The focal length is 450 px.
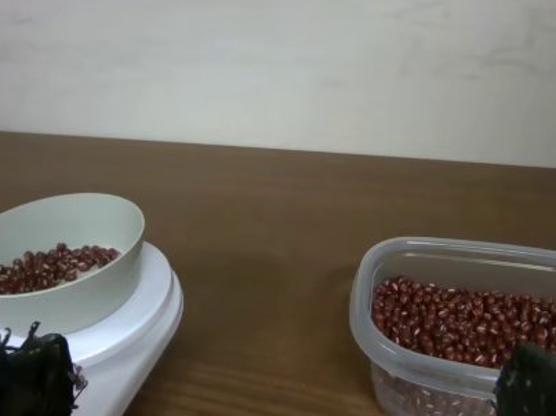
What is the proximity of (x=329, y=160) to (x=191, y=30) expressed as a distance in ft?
0.822

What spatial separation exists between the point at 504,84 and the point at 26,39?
657mm

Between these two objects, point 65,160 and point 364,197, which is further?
point 65,160

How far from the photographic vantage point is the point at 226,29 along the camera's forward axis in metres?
0.577

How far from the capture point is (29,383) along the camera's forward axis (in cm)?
8.2

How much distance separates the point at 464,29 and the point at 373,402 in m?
0.434

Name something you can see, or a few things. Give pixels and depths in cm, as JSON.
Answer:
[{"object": "scale", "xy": [124, 323], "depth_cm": 29.6}, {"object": "tub", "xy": [504, 323], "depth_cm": 27.5}]

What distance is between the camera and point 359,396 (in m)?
0.287

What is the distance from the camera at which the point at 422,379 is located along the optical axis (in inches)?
8.58

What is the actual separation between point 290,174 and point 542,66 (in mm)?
326

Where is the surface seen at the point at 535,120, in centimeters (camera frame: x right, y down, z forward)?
(32.1, -10.9, 54.1)

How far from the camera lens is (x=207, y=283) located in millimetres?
390

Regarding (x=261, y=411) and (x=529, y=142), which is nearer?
(x=261, y=411)

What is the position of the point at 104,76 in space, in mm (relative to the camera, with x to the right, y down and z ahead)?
(-251, -191, 650)

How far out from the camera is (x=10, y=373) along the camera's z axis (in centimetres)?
7.7

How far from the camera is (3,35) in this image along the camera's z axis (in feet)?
2.151

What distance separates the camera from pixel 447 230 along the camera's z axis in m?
0.449

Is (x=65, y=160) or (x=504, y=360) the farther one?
(x=65, y=160)
